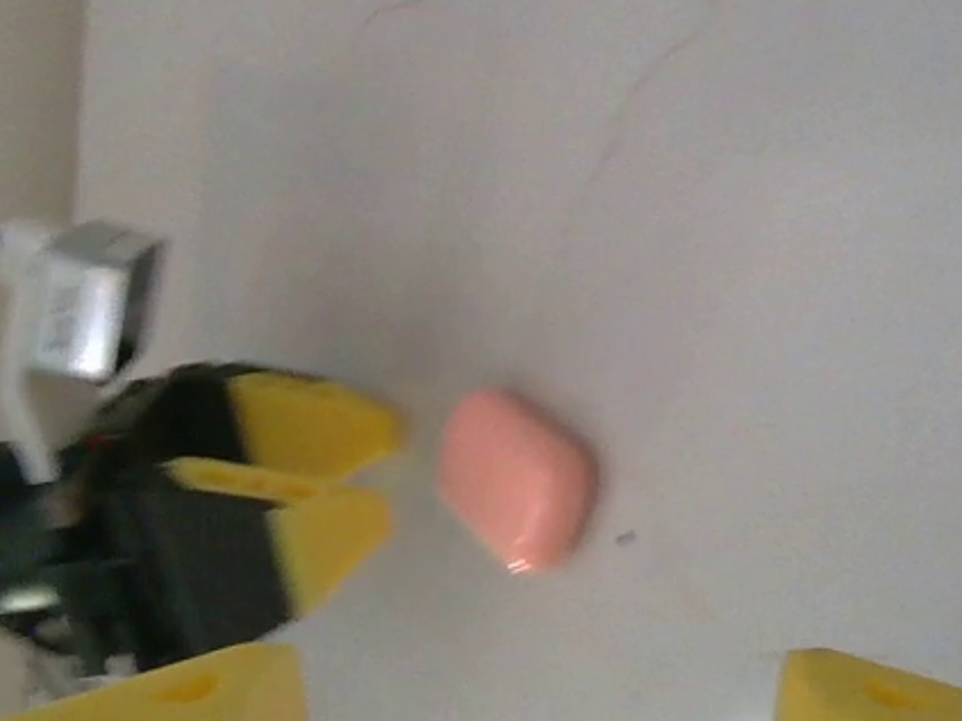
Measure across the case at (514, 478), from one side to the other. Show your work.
Real size ≈ 4.6 cm
Edge pixels: (473, 531), (561, 421)
Apparent size = √((561 - 473)² + (531 - 421)²) = 141 px
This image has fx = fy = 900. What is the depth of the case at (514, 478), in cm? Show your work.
Depth = focal length × real size / apparent size = 900 × 4.6 / 141 = 29.4 cm
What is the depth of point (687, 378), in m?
0.248
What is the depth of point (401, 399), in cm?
35.0
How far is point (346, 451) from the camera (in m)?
0.330
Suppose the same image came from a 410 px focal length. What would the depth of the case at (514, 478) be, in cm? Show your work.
Depth = focal length × real size / apparent size = 410 × 4.6 / 141 = 13.4 cm
